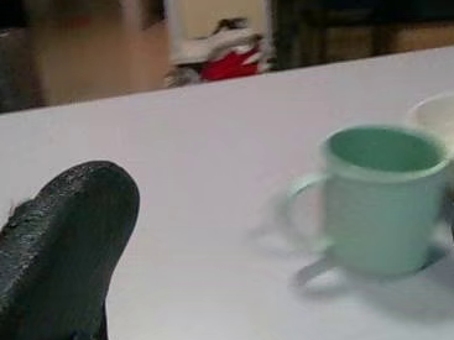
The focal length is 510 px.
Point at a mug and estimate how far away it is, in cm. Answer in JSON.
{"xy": [381, 198], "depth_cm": 31.6}
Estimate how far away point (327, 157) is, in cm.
33.5
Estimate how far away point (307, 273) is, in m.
0.350
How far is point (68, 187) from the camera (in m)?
0.081
